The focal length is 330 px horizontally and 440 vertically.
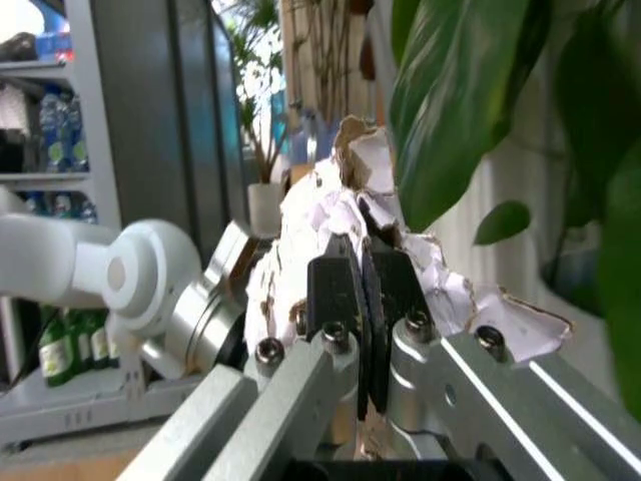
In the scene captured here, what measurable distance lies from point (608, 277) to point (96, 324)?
3.982 ft

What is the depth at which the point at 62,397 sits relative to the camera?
94.6 centimetres

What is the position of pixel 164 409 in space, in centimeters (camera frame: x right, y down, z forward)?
(-47.9, 38.7, 99.1)

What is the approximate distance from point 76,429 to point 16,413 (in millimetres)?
155

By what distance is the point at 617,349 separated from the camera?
0.723 feet

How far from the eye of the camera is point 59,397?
946 mm

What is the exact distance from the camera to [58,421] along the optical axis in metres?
0.938

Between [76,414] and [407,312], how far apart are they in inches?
46.70

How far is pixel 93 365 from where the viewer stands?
1035mm

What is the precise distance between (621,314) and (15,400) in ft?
4.456

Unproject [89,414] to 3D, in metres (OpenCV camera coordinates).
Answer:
(-0.687, 0.384, 0.950)

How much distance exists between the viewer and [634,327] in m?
0.216

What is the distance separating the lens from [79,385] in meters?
0.980

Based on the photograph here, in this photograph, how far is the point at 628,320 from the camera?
0.219 meters

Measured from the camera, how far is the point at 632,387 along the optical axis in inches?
8.34

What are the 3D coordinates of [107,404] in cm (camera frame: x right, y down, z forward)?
(-63.3, 36.2, 95.2)
